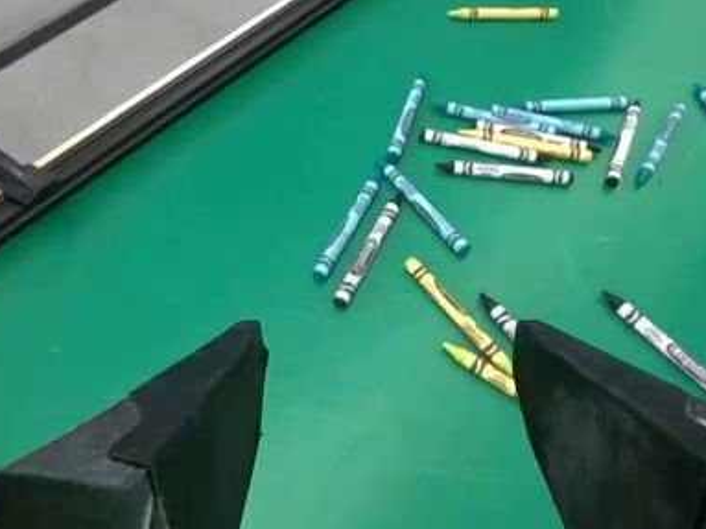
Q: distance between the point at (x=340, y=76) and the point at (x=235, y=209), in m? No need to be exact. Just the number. 0.14
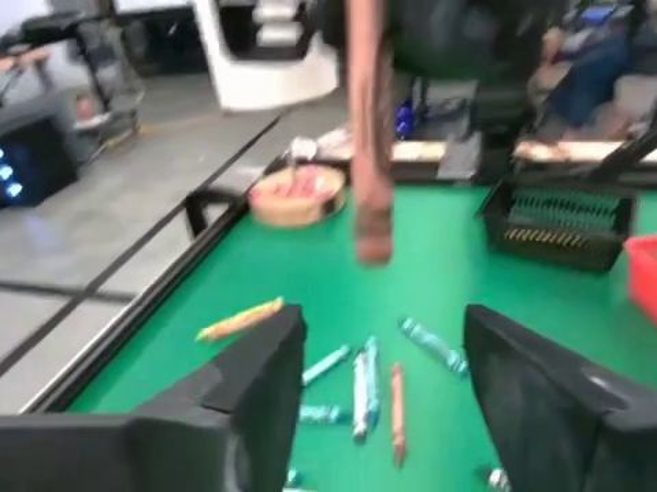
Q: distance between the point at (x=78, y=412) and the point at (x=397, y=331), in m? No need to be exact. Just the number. 0.29
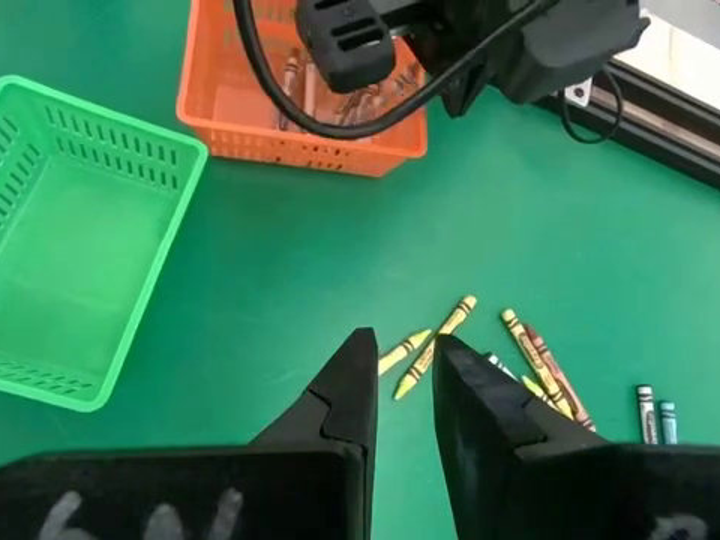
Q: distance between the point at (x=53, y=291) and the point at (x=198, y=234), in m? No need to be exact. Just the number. 0.09
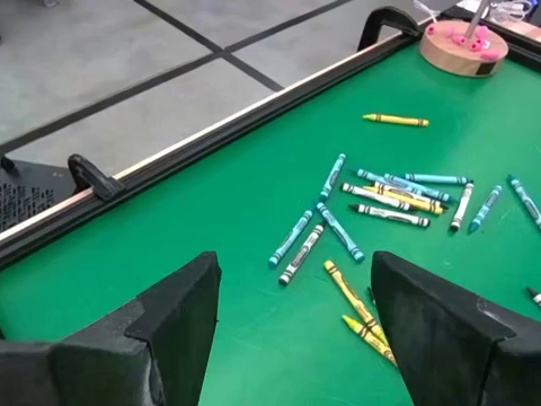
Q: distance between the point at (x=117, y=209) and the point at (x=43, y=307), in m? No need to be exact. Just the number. 0.11
